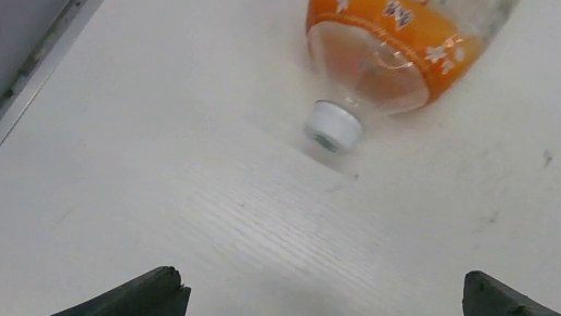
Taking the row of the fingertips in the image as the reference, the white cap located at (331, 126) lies above it.
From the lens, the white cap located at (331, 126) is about 251 mm away.
